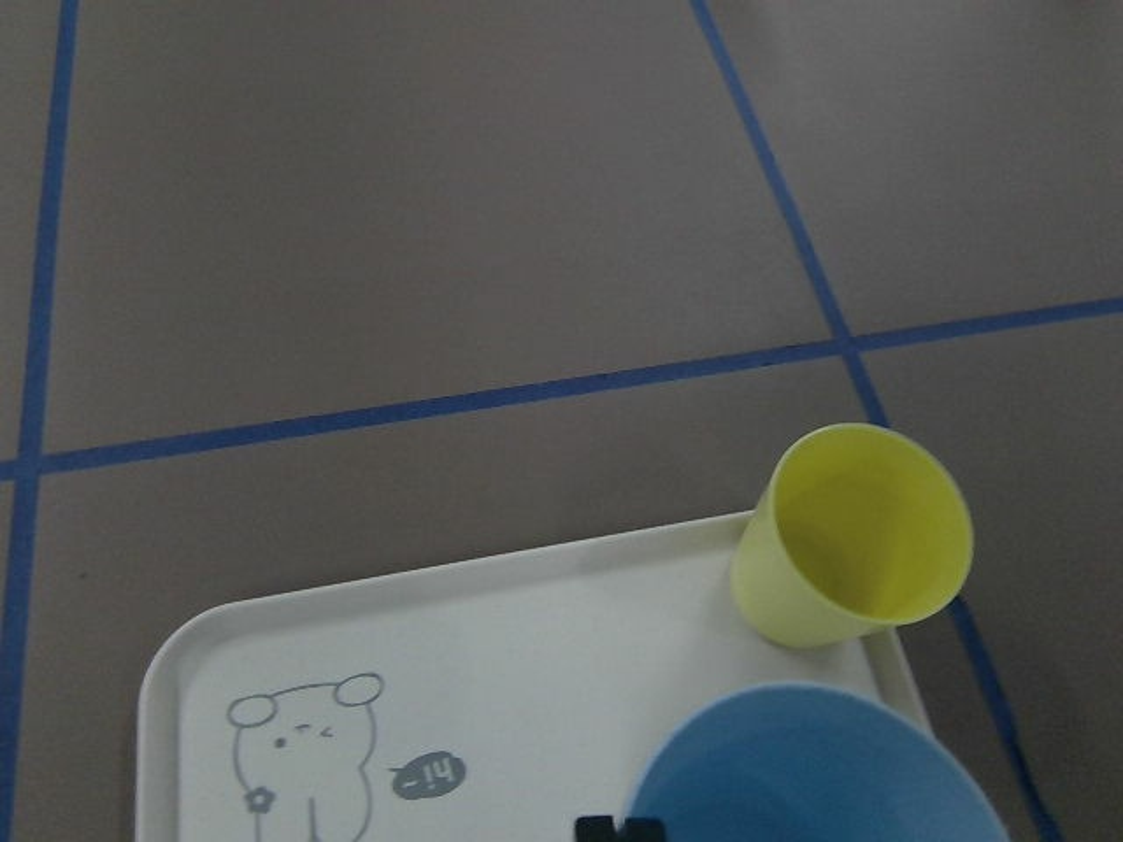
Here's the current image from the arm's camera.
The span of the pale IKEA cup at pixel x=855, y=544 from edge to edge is 9.4 cm.
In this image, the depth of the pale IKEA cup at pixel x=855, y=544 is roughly 35.6 cm.
